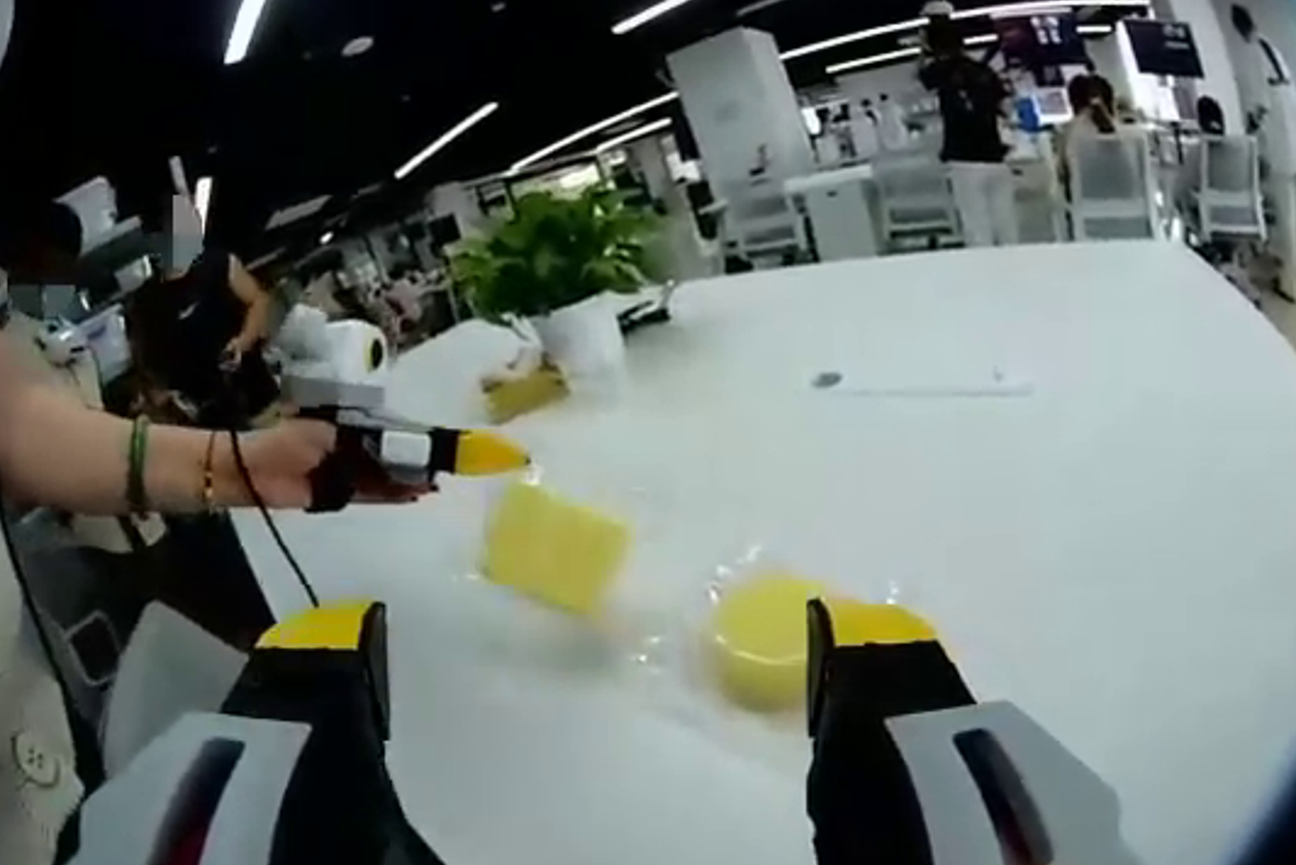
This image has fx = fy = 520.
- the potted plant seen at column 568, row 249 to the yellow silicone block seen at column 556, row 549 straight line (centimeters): 58.7
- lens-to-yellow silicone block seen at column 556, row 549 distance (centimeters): 32.8
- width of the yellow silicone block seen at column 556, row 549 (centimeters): 9.0
